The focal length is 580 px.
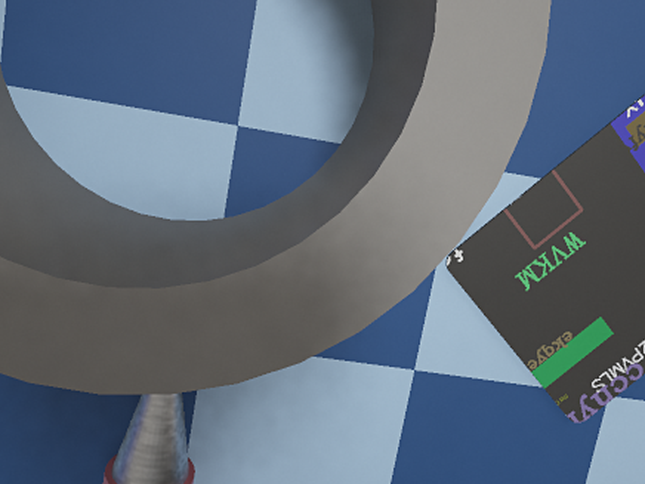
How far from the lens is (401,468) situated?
14.1 cm

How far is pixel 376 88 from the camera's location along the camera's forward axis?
10.9cm

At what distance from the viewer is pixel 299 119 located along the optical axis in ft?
0.40

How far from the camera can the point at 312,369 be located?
0.13 metres

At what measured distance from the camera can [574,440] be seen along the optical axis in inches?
5.65

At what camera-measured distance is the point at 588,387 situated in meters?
0.14

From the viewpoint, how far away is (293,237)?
8.3 cm

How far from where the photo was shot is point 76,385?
79 millimetres

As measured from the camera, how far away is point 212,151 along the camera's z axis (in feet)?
0.40
